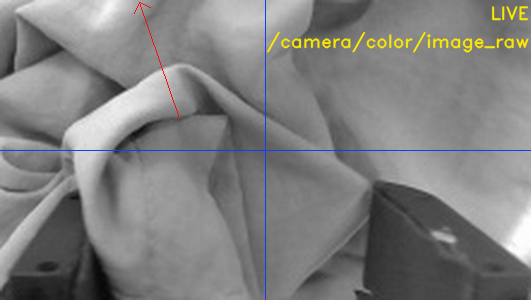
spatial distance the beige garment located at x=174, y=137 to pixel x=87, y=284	2.9 cm.
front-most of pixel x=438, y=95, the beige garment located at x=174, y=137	The beige garment located at x=174, y=137.
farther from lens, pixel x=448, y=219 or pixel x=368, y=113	Pixel x=368, y=113.
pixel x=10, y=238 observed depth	8.8 cm.
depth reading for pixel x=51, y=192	9.1 cm.
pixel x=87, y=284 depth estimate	7.4 cm.
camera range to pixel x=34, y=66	9.4 cm.
